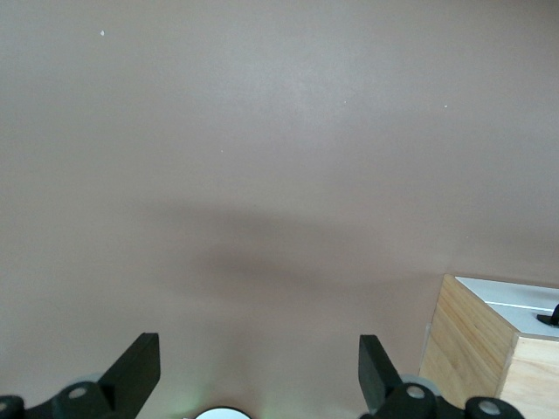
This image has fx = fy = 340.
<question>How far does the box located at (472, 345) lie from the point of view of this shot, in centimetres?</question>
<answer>52 centimetres</answer>
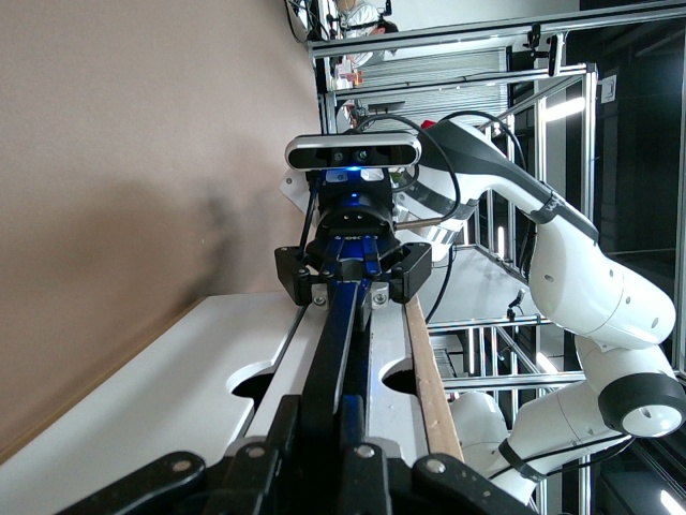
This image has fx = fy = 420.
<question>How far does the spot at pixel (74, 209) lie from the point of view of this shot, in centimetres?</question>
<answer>25 centimetres</answer>
